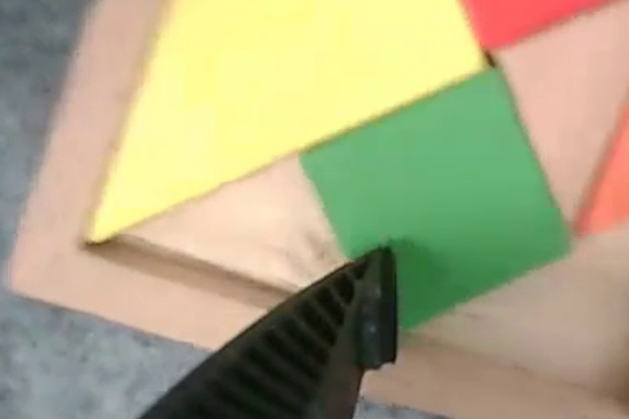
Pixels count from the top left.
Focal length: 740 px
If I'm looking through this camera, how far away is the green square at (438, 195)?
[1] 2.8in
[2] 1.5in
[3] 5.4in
3

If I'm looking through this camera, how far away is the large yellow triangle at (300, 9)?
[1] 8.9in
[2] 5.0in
2

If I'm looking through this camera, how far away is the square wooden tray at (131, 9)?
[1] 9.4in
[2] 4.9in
2

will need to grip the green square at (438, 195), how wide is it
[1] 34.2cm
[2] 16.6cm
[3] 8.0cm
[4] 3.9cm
4

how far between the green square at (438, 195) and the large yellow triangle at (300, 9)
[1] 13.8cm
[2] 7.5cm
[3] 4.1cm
3

